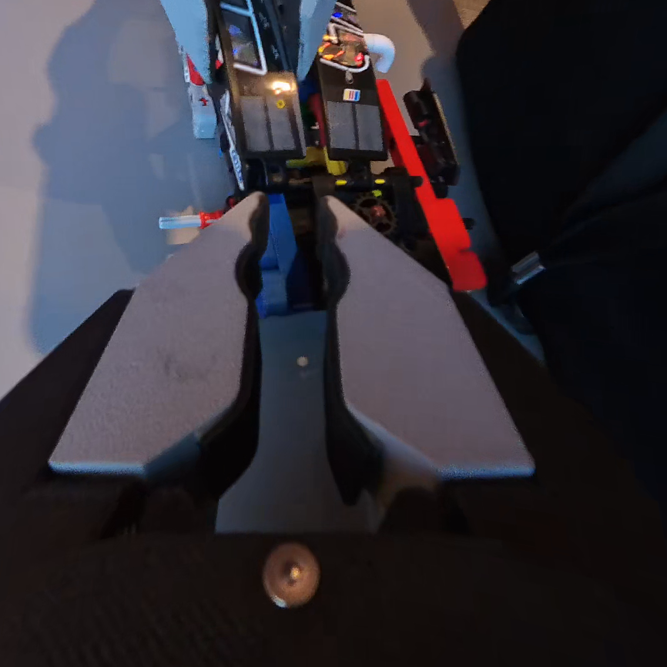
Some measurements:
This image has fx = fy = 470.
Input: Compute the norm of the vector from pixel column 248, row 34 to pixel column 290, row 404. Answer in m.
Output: 0.135
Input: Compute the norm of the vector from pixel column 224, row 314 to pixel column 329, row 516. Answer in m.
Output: 0.117
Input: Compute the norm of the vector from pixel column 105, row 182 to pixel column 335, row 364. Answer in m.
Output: 0.159
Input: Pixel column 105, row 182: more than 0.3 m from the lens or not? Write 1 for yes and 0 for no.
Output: 0
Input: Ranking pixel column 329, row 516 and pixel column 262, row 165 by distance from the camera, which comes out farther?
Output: pixel column 329, row 516
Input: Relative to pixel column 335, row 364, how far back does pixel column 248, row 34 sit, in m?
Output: 0.058
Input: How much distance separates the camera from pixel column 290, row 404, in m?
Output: 0.190
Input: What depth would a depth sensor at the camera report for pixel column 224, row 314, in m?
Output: 0.088
